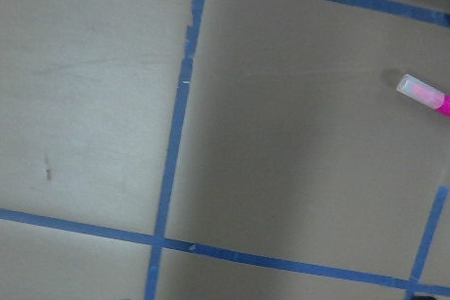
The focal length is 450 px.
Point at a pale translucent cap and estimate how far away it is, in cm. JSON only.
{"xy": [424, 94], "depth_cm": 38.2}
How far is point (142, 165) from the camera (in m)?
0.402
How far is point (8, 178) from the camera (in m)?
0.403
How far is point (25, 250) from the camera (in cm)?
42.1
